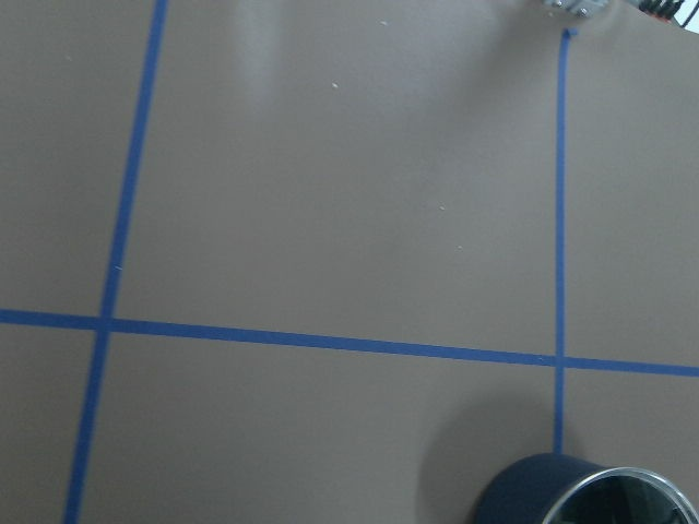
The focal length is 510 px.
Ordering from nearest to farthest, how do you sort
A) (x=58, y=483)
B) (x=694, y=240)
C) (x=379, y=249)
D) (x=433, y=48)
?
(x=58, y=483) → (x=379, y=249) → (x=433, y=48) → (x=694, y=240)

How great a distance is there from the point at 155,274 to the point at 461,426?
28.3 centimetres

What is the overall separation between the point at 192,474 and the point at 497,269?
308mm

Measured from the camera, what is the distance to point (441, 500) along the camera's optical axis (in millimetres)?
424

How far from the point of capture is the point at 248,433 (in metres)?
0.390

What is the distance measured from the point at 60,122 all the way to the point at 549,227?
1.407ft

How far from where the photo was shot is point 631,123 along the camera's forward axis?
1.730ft

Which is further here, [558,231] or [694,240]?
[694,240]

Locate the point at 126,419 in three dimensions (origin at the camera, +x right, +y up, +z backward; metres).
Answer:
(-0.163, -0.114, -0.369)

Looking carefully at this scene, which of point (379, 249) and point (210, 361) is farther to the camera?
point (379, 249)

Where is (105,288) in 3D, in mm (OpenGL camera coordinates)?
(-181, -18, -376)

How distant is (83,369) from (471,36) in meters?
0.444

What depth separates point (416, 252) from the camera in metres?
0.446

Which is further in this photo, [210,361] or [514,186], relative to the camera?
[514,186]

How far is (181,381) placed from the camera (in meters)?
0.382

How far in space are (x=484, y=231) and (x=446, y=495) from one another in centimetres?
23.2

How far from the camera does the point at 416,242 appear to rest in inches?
17.59

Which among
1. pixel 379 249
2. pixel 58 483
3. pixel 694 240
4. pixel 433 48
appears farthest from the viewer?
pixel 694 240

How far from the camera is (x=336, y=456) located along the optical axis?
406mm

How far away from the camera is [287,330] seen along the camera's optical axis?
1.338ft

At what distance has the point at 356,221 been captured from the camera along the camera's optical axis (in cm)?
43.4

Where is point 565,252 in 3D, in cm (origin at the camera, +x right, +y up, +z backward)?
(20.7, 1.1, -48.7)

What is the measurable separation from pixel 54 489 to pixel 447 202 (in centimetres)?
37.9
